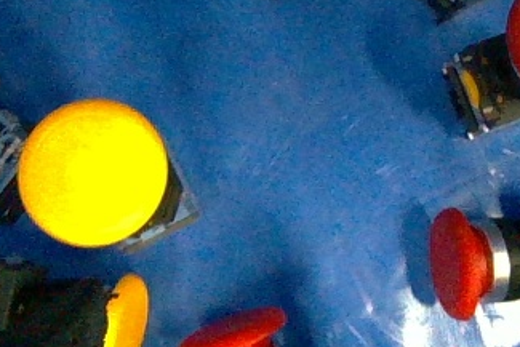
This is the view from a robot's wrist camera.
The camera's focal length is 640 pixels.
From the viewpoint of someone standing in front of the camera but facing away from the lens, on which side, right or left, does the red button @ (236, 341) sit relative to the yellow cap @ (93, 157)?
right
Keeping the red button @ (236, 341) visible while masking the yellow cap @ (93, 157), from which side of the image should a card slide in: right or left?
left
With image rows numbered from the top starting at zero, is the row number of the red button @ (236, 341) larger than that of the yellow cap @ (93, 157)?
yes
